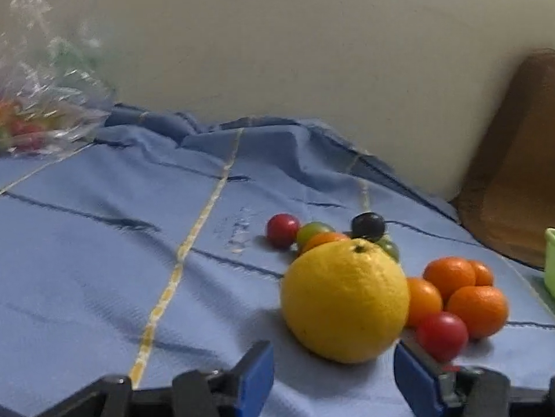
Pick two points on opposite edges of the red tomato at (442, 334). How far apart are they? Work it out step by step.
True size ≈ 2.8 cm
Edge pixels: (426, 318), (460, 352)
Apparent size = sqrt((460 - 426)^2 + (352 - 318)^2) = 48 px
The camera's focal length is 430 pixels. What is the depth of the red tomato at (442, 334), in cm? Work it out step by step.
Depth = focal length * true size / apparent size = 430 * 2.8 / 48 = 25.1 cm
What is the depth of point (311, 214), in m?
0.401
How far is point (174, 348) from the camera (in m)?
0.187
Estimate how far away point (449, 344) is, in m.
0.238
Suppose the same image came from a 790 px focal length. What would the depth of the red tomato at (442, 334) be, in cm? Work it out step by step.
Depth = focal length * true size / apparent size = 790 * 2.8 / 48 = 46.1 cm
